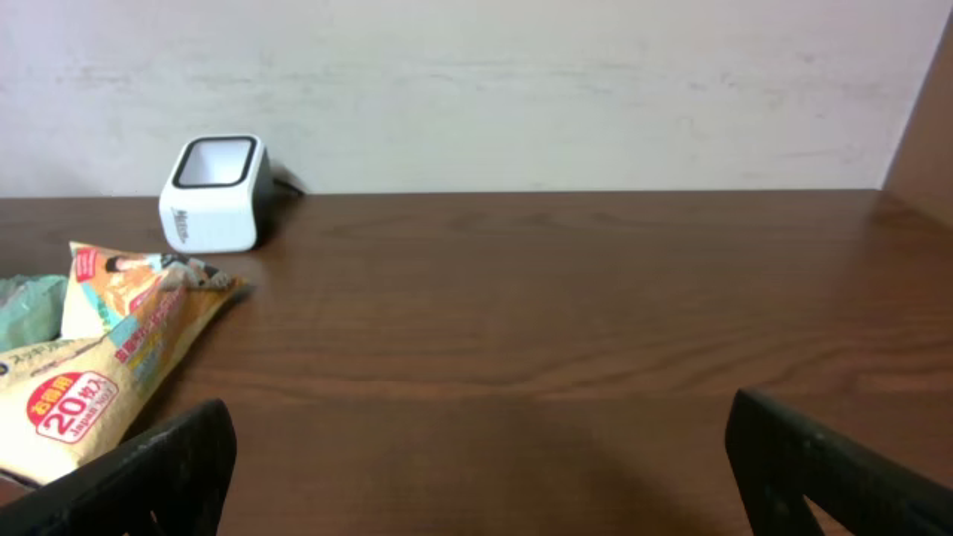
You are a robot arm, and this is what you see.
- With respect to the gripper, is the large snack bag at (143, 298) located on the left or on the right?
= left
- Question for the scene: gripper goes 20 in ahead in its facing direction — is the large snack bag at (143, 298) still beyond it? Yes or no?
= no
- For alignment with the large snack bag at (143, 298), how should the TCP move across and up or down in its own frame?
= 8.9 in left, 3.3 in down
